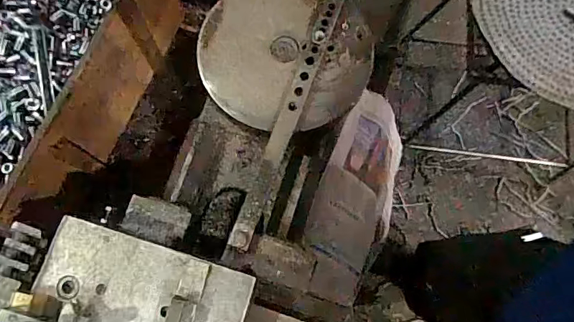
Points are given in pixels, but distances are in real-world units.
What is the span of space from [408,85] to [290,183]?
1012mm

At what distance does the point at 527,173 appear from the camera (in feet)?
4.329

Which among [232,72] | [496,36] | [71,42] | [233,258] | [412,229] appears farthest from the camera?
[412,229]

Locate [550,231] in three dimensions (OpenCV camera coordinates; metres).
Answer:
(0.726, 0.195, 1.287)

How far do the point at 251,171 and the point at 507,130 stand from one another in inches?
44.98

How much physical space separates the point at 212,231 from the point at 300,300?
194mm

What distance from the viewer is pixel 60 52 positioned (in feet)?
1.830

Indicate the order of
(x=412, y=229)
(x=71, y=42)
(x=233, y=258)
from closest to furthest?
(x=233, y=258) → (x=71, y=42) → (x=412, y=229)

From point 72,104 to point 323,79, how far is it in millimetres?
272

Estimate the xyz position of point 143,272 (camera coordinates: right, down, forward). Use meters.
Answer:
(-0.121, 0.093, 0.371)

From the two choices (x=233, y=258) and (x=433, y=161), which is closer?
(x=233, y=258)

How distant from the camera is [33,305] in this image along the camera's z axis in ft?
1.138

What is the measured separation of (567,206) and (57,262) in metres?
1.347

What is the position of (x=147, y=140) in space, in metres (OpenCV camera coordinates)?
(-0.191, -0.028, 0.600)

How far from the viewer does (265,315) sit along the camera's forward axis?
401mm

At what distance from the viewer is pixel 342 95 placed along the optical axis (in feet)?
1.554

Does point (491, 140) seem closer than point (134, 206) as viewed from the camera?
No

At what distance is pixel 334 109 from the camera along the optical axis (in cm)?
46.7

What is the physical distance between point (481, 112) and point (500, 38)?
2.345 ft

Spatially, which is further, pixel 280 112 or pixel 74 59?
pixel 74 59

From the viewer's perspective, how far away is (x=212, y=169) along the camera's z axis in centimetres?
48.9

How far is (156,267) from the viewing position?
1.219 ft

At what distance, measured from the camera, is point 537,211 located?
130.9cm
